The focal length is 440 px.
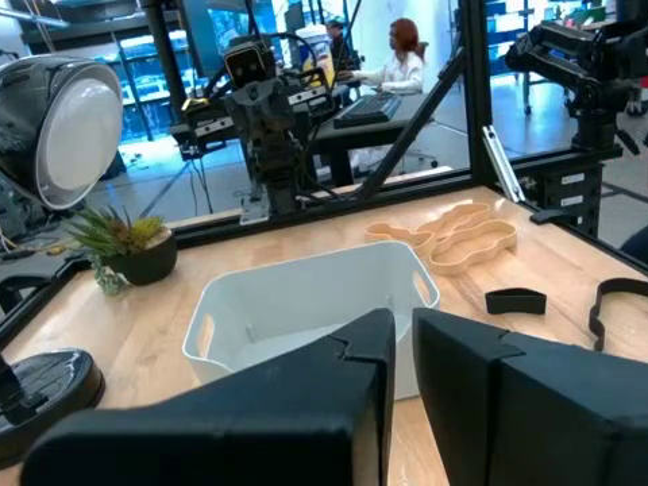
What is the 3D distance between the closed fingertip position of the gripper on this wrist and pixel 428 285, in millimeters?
257

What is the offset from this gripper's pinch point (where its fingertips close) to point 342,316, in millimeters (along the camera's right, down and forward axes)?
(1, 56, 346)

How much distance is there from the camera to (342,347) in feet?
0.239

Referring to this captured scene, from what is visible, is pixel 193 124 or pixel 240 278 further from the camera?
pixel 193 124

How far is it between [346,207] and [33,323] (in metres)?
0.488

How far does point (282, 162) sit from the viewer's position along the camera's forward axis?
73.7 cm

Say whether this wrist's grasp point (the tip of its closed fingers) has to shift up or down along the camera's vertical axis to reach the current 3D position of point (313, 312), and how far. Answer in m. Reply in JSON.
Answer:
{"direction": "down", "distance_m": 0.051}

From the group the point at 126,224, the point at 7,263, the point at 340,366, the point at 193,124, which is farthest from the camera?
the point at 7,263

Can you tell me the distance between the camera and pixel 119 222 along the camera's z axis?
63.4cm

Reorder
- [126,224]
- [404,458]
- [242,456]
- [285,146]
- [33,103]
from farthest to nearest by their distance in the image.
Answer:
[285,146] > [126,224] > [33,103] > [404,458] > [242,456]

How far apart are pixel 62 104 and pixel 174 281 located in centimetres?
34.3

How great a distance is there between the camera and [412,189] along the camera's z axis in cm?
77.5

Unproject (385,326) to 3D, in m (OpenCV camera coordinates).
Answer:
(0.013, 0.018, 0.092)

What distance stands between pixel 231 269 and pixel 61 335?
224 millimetres

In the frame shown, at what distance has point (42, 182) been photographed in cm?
35.3

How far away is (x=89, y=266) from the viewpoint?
75.8cm

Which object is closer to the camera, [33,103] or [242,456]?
[242,456]

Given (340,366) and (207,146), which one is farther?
(207,146)

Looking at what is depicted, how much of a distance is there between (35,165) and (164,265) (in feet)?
1.068

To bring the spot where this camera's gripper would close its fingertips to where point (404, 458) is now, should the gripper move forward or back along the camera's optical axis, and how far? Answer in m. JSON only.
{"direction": "forward", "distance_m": 0.186}

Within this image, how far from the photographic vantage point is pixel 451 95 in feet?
2.411

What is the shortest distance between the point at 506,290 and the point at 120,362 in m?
0.412

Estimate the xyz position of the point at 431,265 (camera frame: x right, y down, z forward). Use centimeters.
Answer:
(13.1, 2.7, 52.6)

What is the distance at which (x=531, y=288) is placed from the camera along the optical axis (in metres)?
0.448

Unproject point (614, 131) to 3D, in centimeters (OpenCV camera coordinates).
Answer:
(53.3, -20.5, 76.0)

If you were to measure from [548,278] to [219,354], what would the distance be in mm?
348

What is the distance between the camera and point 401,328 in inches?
16.66
